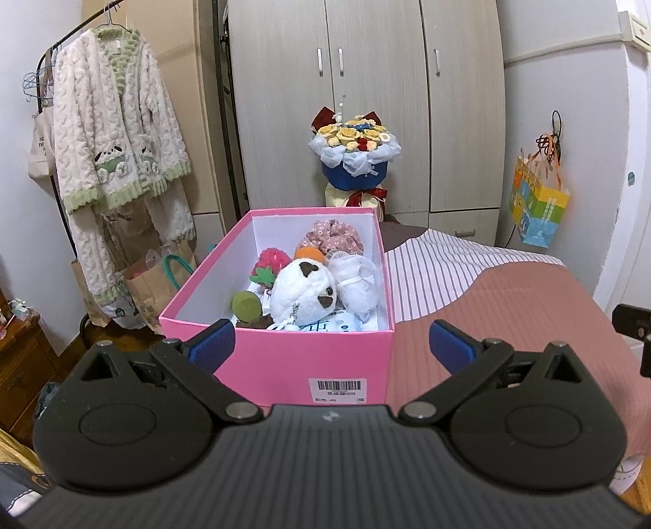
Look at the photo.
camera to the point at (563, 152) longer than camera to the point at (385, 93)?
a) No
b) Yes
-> a) No
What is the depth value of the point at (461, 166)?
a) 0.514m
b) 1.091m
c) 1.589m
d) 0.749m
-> b) 1.091m
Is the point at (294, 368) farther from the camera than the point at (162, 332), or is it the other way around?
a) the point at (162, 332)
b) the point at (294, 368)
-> a) the point at (162, 332)
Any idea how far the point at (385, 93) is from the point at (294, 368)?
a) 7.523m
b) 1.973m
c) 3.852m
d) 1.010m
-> d) 1.010m
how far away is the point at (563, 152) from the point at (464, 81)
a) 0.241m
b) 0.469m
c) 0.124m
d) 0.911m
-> b) 0.469m
